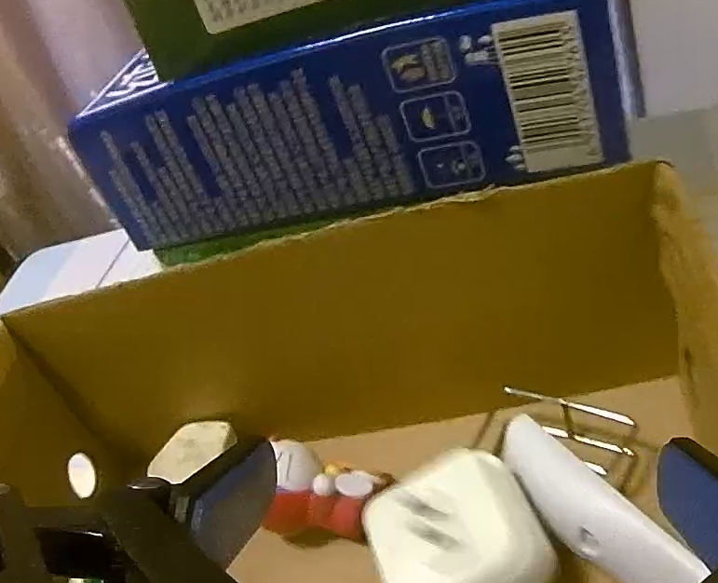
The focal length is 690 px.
closer one (the white charger seen at (459, 545), the point at (536, 85))	The white charger seen at (459, 545)
closer one (the point at (465, 178), the point at (635, 227))	The point at (635, 227)
closer one (the point at (565, 269), the point at (311, 167))	The point at (565, 269)
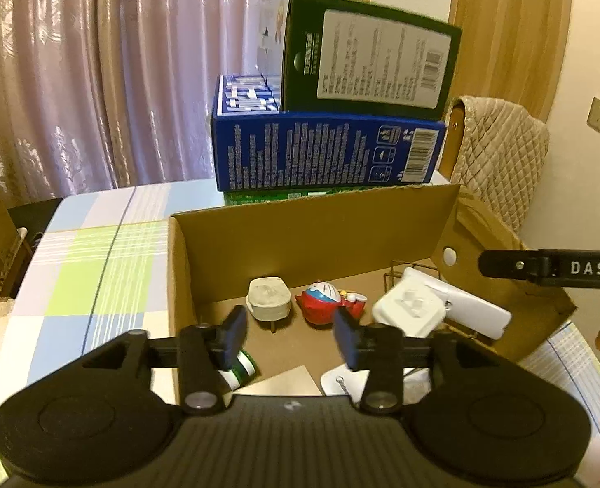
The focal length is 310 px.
closer one (the point at (401, 478), the red toy seen at (325, 302))	The point at (401, 478)
closer one (the grey plug seen at (266, 300), the checked tabletop seen at (92, 264))	The grey plug
closer one (the point at (345, 327), the cardboard box seen at (320, 231))	The point at (345, 327)
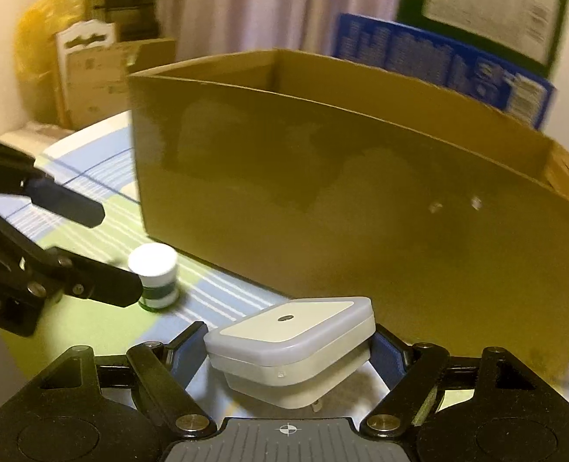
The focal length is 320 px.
closer one (the point at (143, 234), the open cardboard box seen at (354, 193))	The open cardboard box seen at (354, 193)
closer one (the point at (108, 318), the point at (32, 150))	The point at (108, 318)
closer one (the point at (256, 236), the white square plug-in night light seen at (293, 342))	The white square plug-in night light seen at (293, 342)
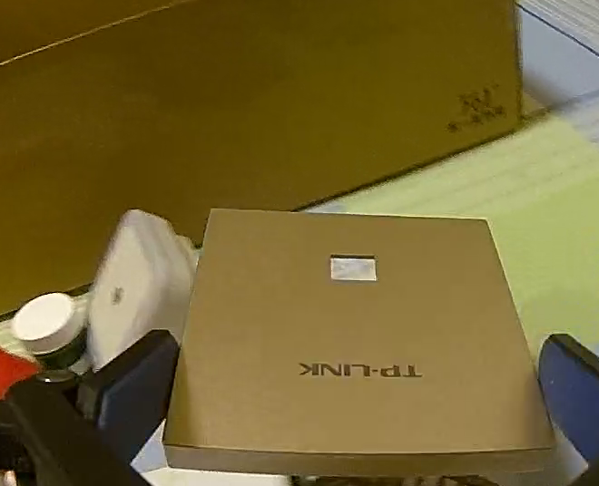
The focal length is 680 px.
closer one (the white-capped bottle seen at (52, 325), the flat gold TP-LINK box seen at (356, 329))	The flat gold TP-LINK box
closer one (the open cardboard box seen at (215, 75), the point at (384, 310))	The point at (384, 310)
